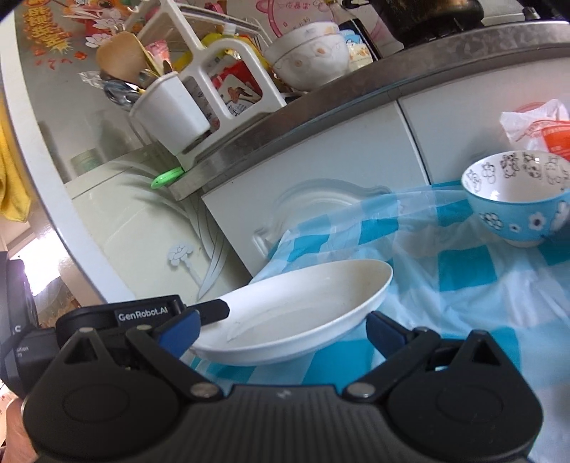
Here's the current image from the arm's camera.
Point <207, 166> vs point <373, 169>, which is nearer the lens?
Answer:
point <373, 169>
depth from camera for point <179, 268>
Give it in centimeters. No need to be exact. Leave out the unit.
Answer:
53
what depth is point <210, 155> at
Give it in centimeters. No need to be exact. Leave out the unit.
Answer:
42
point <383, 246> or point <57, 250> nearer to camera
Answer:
point <383, 246>
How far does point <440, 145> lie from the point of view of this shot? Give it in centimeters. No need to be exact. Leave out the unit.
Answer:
29
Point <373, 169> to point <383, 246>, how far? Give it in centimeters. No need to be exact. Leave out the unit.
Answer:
13
